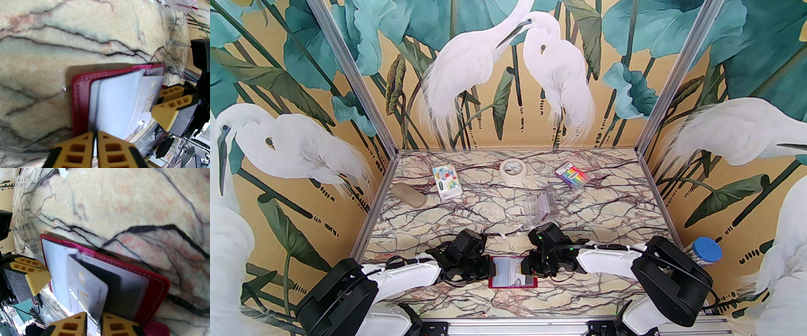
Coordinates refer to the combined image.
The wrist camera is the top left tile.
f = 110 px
In the wrist camera view, aligning the jaws with the open card holder at 80,98 takes a move of 4 mm to the left and 41 mm up.
